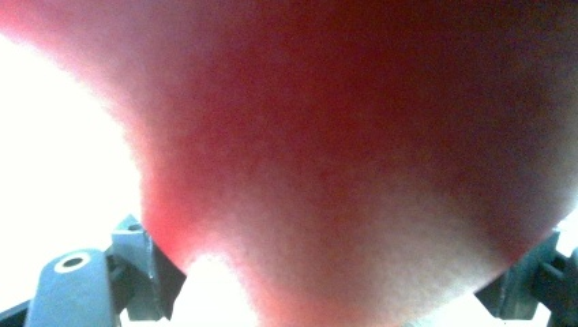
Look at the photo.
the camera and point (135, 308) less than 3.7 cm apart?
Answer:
no
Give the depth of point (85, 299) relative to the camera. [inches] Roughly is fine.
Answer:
2 in
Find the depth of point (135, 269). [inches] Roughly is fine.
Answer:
3 in
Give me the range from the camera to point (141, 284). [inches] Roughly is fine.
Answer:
3 in
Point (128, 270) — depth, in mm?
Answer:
77 mm
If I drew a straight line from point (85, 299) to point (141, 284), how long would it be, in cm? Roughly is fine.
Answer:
2 cm
